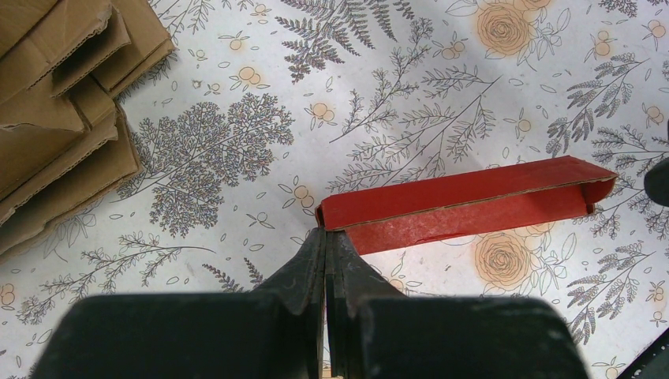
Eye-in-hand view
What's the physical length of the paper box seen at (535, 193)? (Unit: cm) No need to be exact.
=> 12 cm.
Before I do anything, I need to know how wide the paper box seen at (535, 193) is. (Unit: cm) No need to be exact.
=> 3 cm.
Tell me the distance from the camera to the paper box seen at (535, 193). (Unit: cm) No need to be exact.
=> 15 cm.
